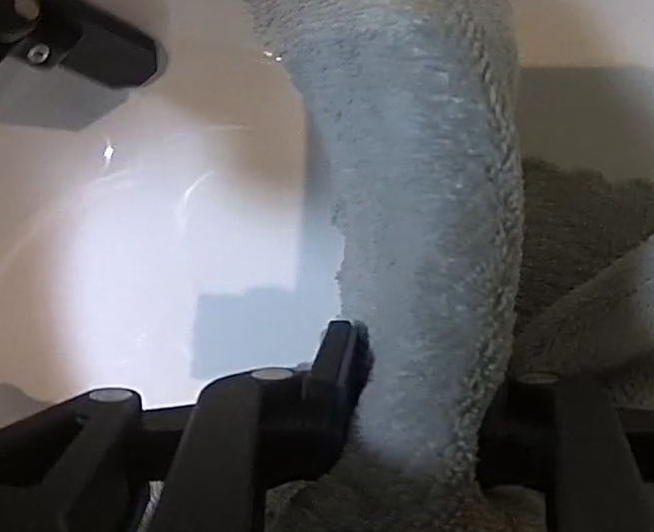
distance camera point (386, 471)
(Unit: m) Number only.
0.098

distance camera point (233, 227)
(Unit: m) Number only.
0.221

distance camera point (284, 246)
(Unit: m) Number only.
0.216

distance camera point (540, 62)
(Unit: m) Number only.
0.214

